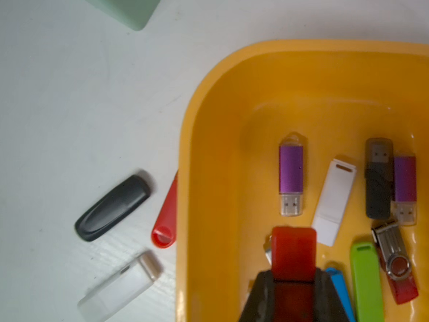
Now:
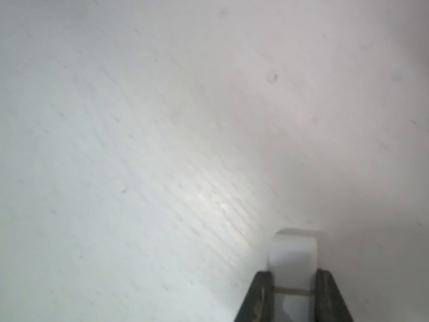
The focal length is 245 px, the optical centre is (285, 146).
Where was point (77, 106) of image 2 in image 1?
out of view
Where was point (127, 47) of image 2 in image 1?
out of view
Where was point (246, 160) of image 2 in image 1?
out of view
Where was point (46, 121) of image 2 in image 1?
out of view
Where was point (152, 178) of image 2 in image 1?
out of view
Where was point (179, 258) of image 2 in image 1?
out of view
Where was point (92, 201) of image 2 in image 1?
out of view
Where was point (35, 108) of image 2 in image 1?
out of view
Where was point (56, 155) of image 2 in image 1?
out of view
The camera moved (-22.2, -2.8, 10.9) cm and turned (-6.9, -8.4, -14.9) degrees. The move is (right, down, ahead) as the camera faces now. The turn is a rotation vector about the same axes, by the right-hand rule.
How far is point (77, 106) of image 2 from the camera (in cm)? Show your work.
Match in image 1: out of view, so can't triangulate
Estimated depth ≈ 9.1 cm
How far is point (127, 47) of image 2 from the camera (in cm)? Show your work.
Match in image 1: out of view, so can't triangulate
Estimated depth ≈ 8.7 cm
